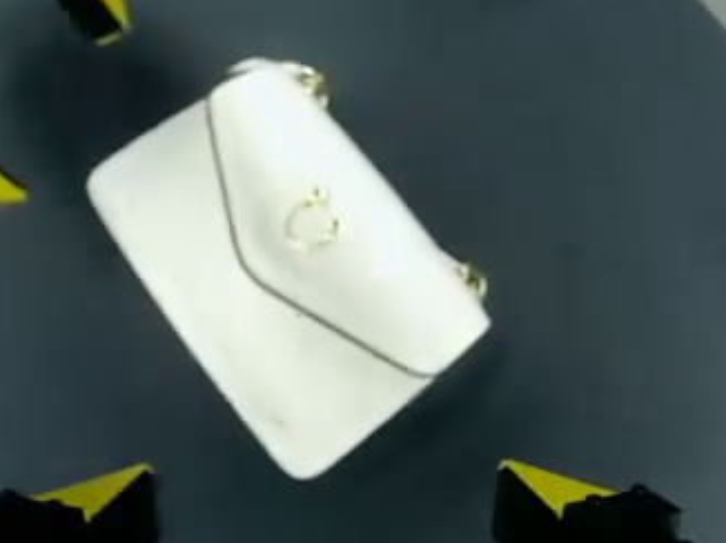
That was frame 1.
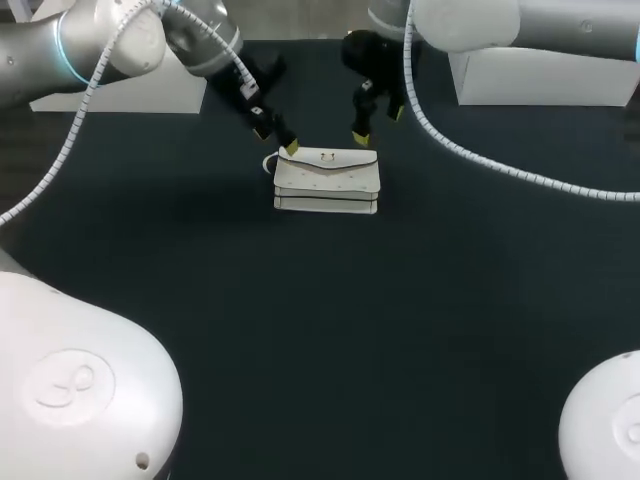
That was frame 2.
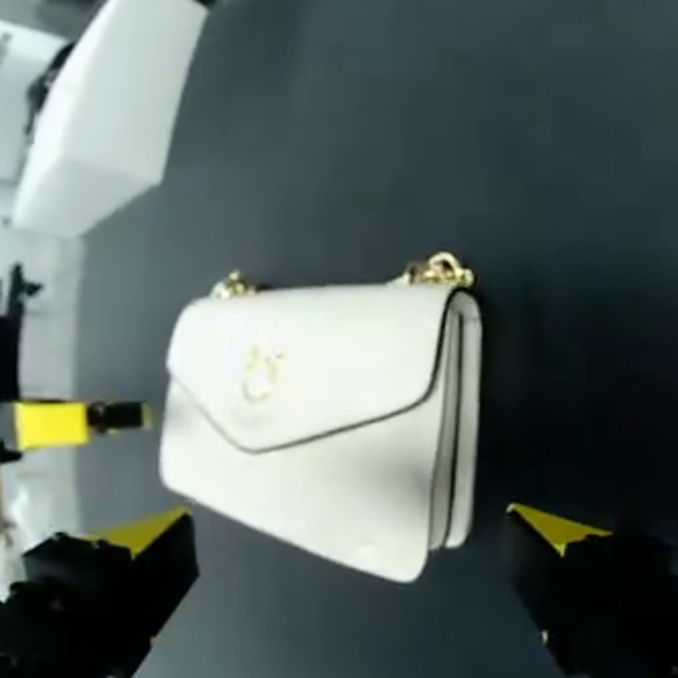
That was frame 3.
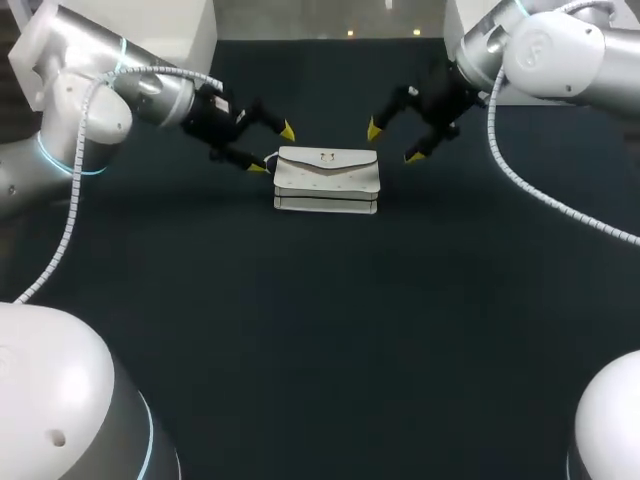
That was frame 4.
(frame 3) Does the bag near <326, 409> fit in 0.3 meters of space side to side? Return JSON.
{"result": true}

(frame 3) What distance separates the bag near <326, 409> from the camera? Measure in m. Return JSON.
{"result_m": 0.197}

